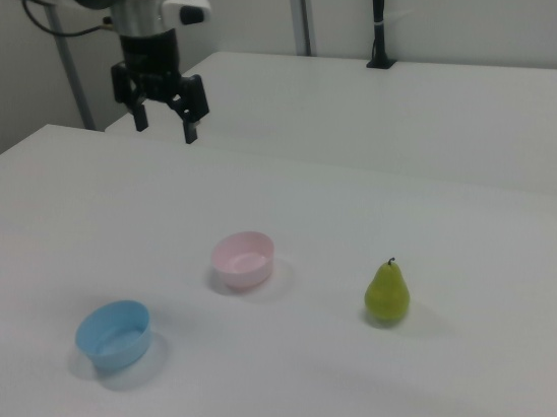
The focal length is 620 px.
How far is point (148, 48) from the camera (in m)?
0.817
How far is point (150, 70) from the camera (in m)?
0.833
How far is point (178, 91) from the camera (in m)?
0.891
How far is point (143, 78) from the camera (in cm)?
87.6
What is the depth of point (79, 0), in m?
0.692
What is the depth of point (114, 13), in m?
0.792
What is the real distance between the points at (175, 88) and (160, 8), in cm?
11.6
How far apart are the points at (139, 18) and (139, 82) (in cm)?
11.1
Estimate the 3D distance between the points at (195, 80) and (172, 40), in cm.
6.2
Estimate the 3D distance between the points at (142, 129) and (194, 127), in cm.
10.2
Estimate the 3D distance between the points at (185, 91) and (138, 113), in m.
0.117
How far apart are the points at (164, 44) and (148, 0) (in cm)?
6.5
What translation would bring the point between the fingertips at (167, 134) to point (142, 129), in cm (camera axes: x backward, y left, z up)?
-1.4, 4.0, 0.9
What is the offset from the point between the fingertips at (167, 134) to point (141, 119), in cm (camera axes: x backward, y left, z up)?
-0.6, 4.0, 2.4
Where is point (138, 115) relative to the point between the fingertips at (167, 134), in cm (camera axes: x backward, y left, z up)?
0.2, 4.3, 2.9
